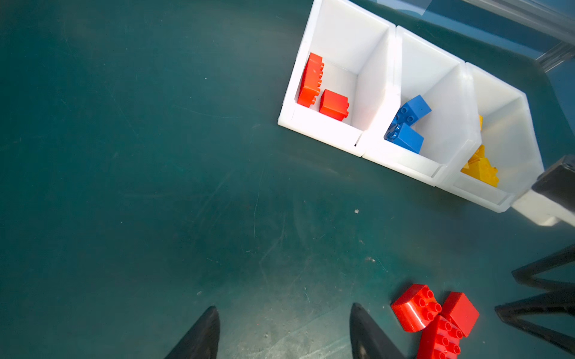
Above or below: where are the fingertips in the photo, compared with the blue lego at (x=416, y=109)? below
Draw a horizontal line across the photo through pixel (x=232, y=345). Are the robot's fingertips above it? yes
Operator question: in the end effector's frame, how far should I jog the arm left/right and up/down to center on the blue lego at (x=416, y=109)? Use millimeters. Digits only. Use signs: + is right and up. [202, 48]
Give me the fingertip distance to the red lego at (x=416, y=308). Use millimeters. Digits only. 219
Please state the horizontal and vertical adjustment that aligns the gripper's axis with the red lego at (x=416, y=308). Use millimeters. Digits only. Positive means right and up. [152, -134]
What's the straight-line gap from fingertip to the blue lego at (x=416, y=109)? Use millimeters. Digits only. 335
